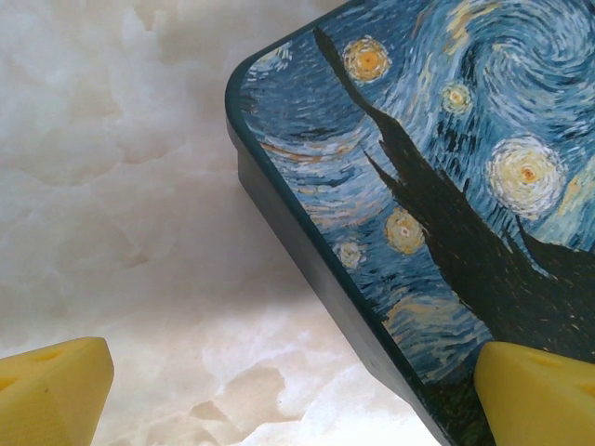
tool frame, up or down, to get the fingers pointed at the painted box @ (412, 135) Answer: up
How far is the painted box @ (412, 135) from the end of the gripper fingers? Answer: 6.7 cm
